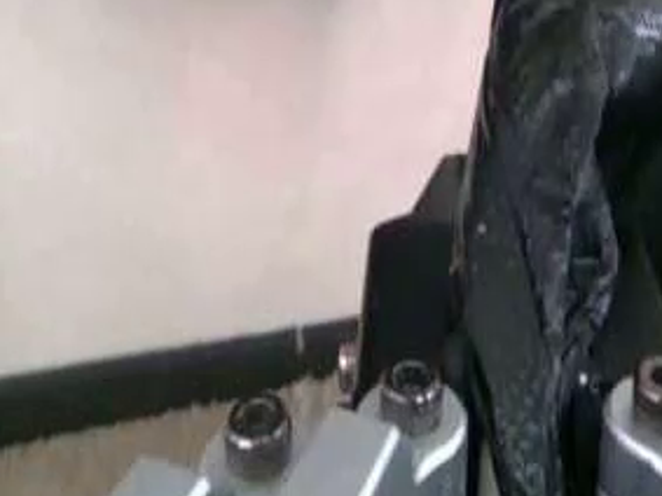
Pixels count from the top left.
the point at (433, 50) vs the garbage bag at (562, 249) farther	point at (433, 50)
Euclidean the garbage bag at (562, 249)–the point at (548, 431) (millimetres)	19
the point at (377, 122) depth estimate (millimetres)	561
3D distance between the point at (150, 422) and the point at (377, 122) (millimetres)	253
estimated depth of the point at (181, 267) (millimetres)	564
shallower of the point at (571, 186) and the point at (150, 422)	point at (571, 186)
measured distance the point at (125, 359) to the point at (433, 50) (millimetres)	288
